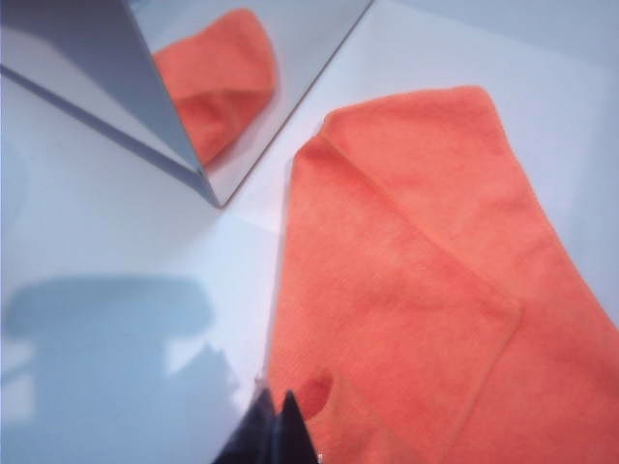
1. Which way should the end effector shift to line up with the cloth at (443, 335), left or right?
Right.
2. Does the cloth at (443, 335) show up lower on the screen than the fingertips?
No.
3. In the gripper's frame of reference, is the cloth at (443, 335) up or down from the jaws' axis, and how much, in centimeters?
8.0 centimeters down.
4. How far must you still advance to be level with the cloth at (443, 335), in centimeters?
11.2 centimeters.
